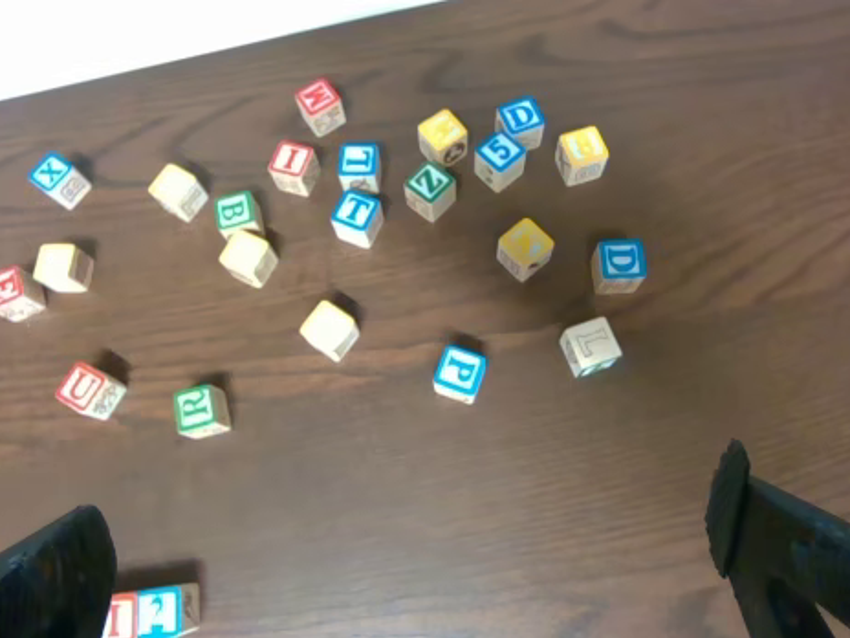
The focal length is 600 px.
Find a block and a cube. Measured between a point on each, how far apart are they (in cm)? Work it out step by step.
Block: at (57, 176), depth ≈ 50.3 cm
Cube: at (88, 393), depth ≈ 43.7 cm
Gap in the image plane ≈ 18.7 cm
Depth gap = 50.3 − 43.7 = 6.6 cm
Straight-line distance = √(gap in the image plane² + depth gap²) = √(18.7² + 6.6²) = 19.8 cm
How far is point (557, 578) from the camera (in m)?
0.397
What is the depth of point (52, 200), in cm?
53.3
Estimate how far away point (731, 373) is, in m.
0.431
